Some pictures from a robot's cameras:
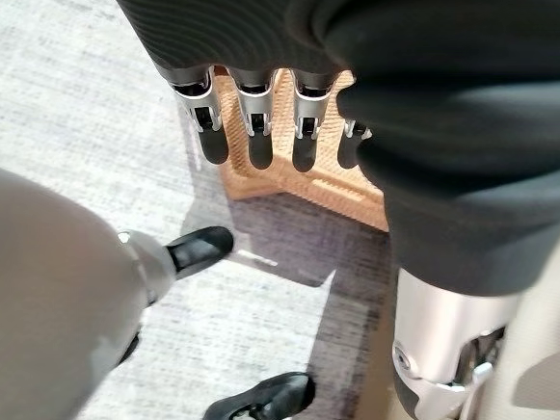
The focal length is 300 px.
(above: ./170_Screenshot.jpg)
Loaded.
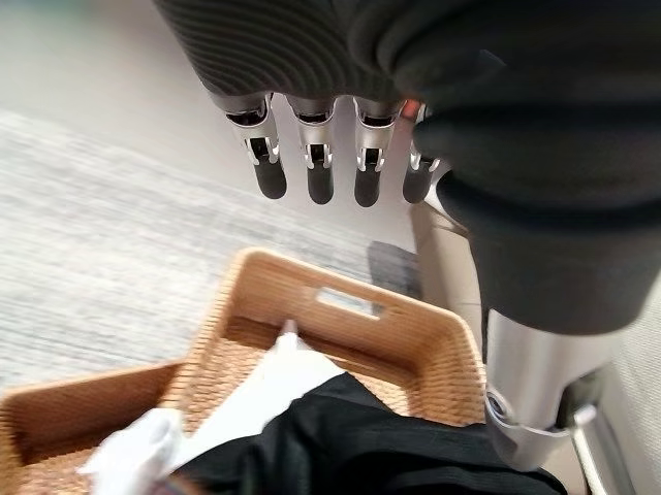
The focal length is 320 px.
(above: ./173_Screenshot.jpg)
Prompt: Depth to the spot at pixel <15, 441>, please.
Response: 12 in

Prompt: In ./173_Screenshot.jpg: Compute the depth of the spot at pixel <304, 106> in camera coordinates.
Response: 5 in

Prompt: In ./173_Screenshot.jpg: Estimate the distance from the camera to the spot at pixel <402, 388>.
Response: 19 in

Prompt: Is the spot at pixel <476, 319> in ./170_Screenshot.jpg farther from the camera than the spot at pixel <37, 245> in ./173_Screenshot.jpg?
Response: no

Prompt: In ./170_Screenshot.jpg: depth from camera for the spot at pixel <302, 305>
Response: 22 in

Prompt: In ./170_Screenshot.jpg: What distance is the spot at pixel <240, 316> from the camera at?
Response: 21 in

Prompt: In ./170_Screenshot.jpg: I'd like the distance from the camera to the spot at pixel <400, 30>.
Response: 2 in

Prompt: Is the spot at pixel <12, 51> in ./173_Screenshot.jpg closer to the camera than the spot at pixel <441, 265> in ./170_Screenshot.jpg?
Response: no

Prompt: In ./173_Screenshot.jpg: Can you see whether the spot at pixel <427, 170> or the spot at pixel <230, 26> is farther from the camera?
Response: the spot at pixel <427, 170>

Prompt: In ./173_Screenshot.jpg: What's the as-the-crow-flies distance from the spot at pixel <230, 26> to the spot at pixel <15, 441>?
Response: 17 in

